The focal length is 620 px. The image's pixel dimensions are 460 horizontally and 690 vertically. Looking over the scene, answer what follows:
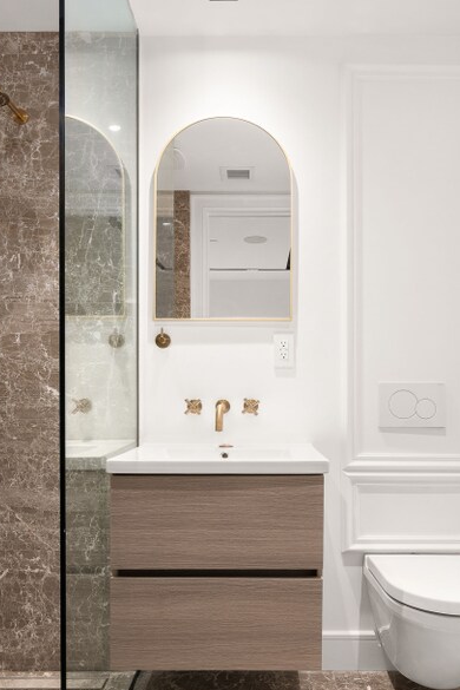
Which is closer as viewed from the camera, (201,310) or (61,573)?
(61,573)

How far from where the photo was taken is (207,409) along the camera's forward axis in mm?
2410

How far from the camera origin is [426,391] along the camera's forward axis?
7.78 feet

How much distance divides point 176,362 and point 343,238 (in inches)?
32.0

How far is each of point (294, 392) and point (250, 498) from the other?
2.28 ft

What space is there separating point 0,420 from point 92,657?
1095mm

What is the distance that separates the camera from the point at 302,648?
1746mm

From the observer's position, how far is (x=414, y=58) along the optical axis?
249 cm

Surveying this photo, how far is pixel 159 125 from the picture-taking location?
8.17ft

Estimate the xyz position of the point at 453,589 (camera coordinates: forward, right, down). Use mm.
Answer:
(1820, 688, 752)

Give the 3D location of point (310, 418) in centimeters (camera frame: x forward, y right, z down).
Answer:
(239, 32, 29)

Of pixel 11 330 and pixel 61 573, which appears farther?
pixel 11 330

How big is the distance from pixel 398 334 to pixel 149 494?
1187mm

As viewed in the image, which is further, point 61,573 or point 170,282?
point 170,282

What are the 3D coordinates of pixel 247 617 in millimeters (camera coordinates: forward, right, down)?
(1756, 50, 805)

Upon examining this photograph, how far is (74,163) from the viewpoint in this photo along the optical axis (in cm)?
153

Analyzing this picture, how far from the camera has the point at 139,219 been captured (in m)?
2.46

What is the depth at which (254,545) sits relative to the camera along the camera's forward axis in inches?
69.7

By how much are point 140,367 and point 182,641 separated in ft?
3.44

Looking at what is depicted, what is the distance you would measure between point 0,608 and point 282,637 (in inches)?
47.7

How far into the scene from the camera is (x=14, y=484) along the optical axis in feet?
7.80
